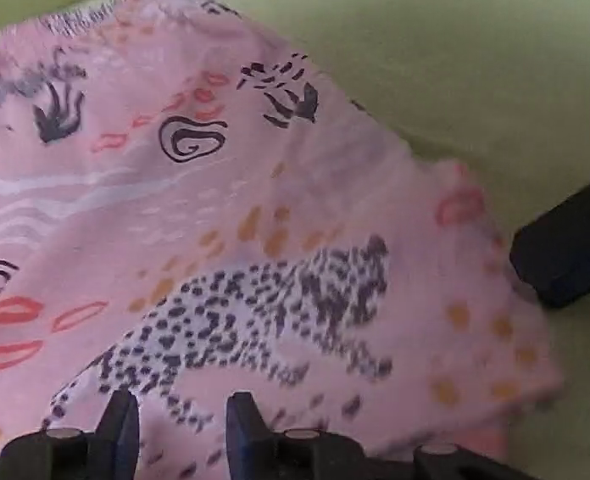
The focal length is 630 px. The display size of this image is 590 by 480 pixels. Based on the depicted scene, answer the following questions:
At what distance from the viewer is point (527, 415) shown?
193mm

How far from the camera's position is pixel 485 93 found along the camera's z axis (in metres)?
0.313

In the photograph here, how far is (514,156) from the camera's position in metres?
0.274

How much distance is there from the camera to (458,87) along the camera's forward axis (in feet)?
1.049

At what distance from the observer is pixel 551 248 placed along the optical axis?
0.195m

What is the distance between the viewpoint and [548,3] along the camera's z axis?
15.00 inches

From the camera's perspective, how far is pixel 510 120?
0.295 meters

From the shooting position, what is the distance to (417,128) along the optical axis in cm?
29.9

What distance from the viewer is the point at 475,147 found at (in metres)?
0.283
